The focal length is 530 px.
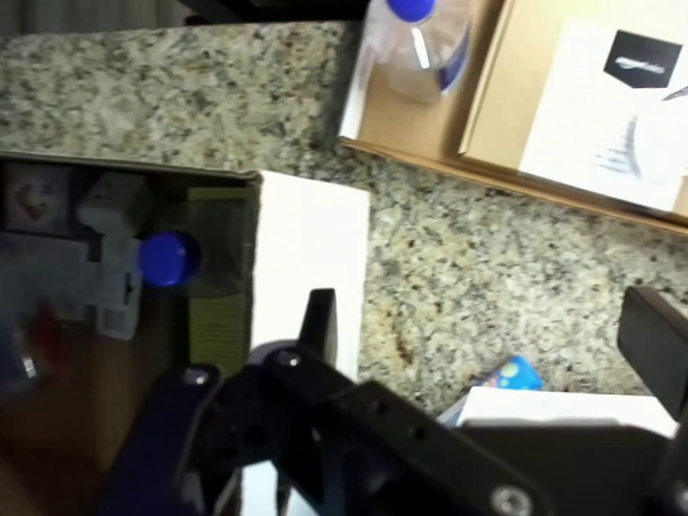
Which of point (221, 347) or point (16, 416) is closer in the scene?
point (221, 347)

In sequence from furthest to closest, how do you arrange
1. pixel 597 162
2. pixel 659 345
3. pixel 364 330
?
1. pixel 364 330
2. pixel 597 162
3. pixel 659 345

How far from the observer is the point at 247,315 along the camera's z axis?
252 mm

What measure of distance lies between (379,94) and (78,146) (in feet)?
1.021

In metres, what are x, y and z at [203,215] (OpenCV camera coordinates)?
(-0.125, -0.038, 0.485)

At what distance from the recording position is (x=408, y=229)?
0.488 metres

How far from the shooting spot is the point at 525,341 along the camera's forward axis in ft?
1.565

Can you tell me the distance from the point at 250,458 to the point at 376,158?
39.8cm

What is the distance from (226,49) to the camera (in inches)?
20.01

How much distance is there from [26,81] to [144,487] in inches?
23.45

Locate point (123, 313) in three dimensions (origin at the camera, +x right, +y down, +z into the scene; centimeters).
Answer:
(-21.3, 5.4, 53.0)

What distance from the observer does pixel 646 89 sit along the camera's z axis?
40.5cm

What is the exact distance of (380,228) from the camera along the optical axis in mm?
494

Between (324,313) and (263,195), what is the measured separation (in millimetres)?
122

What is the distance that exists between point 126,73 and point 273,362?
505mm

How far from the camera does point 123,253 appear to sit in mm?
525

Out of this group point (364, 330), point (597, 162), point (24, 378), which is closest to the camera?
point (597, 162)

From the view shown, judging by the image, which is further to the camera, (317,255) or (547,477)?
(317,255)

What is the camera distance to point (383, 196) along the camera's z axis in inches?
19.30

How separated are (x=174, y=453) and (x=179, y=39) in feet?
1.668

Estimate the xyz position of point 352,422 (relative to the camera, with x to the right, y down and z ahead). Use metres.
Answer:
(0.002, 0.027, 0.088)

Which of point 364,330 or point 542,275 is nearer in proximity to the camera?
point 542,275

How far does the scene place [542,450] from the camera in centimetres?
8.7
